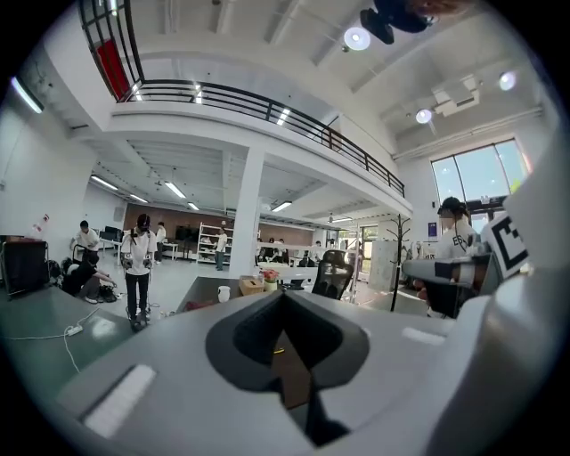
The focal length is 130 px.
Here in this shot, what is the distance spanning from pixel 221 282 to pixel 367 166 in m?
3.70

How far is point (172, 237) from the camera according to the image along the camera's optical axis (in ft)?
14.74

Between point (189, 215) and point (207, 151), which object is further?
point (189, 215)

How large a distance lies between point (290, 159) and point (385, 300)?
12.555ft

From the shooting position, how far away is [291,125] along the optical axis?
2026 mm

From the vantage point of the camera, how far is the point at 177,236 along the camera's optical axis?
175.04 inches

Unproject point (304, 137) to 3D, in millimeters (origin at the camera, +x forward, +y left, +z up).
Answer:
(1717, -313, 1307)

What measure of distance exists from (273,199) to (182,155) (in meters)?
2.70

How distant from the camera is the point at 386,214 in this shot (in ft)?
14.04

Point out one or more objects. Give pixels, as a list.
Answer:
- knife [277, 351]

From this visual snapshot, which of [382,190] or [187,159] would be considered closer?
[187,159]

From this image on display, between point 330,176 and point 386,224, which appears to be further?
point 386,224

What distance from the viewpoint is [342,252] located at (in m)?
1.42

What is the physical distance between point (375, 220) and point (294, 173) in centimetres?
412.1

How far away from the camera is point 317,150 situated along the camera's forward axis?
5.914 ft

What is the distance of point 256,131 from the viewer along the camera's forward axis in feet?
5.00

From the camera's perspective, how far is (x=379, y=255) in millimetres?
4199

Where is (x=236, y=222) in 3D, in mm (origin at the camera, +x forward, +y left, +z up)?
(1405, 498, 59)
